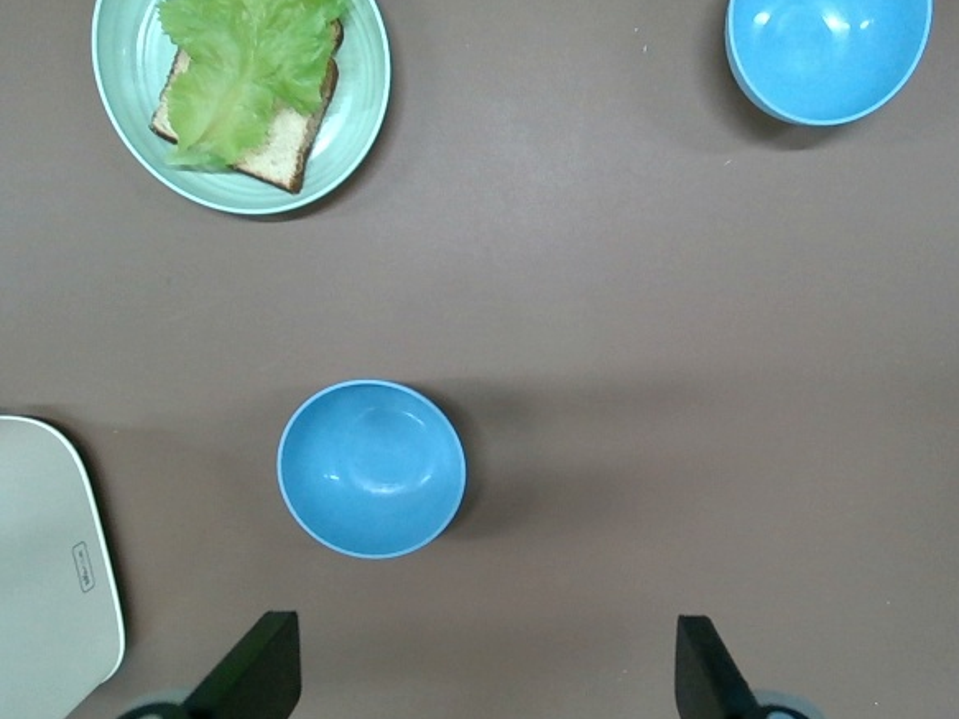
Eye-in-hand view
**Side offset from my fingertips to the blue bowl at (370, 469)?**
4.6 in to the left to line up with the blue bowl at (370, 469).

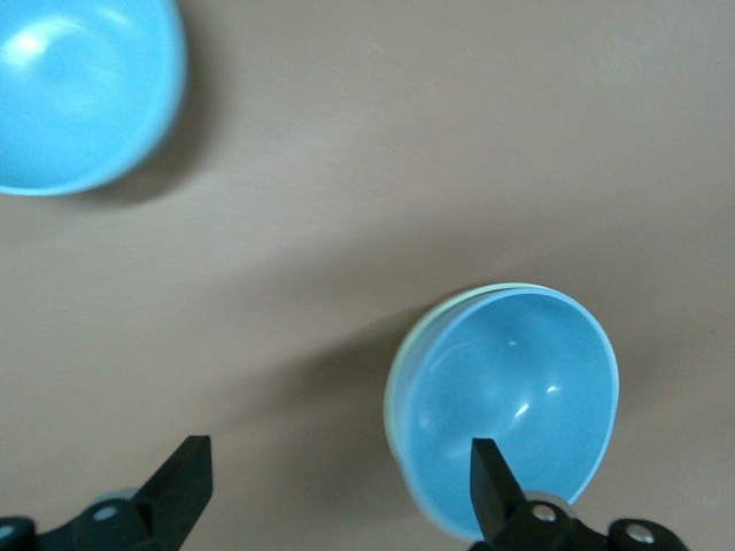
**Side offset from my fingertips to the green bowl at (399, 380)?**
1.0 in to the right to line up with the green bowl at (399, 380).

